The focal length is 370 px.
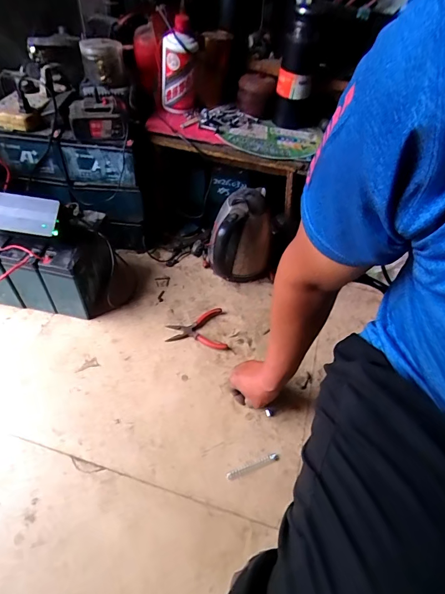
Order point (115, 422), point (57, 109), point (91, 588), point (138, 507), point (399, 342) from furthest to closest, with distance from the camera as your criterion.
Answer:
point (57, 109) → point (115, 422) → point (138, 507) → point (91, 588) → point (399, 342)

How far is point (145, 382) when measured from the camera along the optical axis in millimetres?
764

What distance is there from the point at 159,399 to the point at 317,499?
1.783ft

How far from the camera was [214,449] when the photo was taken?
69.2cm

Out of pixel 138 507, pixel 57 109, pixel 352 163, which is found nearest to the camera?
pixel 352 163

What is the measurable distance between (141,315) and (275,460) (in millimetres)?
433

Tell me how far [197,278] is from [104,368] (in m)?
0.33

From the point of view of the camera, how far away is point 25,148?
30.91 inches

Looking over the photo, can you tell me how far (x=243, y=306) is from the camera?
0.91 m

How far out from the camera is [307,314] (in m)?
0.50

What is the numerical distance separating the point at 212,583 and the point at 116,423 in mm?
307

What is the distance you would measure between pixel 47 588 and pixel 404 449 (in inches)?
22.62

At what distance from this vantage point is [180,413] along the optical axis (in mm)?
725

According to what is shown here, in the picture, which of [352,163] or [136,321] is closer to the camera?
[352,163]

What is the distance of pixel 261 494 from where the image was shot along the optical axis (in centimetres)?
65.0

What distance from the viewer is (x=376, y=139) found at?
0.21m

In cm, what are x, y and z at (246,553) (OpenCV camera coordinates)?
(3.8, 41.6, 59.2)

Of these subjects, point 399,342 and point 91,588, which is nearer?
point 399,342

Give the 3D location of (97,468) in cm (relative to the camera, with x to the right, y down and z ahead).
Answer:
(-22.3, 30.6, 65.1)

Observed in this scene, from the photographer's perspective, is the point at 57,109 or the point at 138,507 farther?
the point at 57,109

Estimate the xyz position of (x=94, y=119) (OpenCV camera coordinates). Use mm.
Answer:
(-263, -365, 750)

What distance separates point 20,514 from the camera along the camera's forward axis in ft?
1.96

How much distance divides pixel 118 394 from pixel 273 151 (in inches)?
24.83
